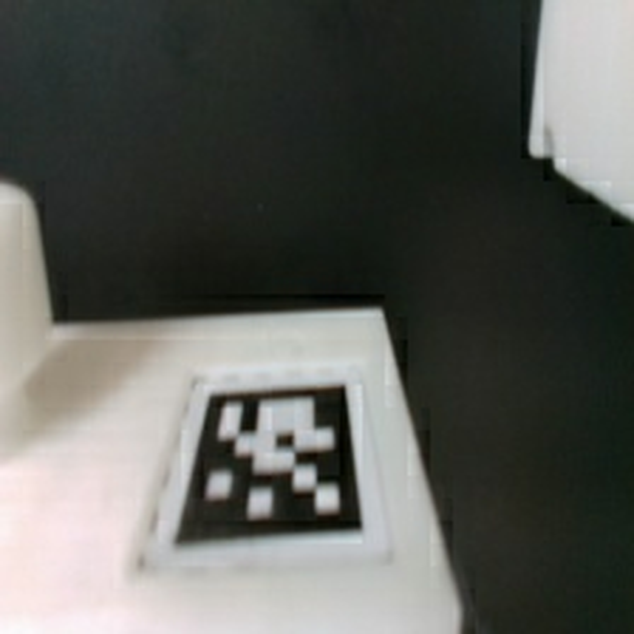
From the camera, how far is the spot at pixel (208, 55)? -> 0.086m.
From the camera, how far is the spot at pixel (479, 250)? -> 0.096m.
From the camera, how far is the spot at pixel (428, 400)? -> 0.102m.
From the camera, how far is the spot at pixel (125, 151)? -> 0.089m.
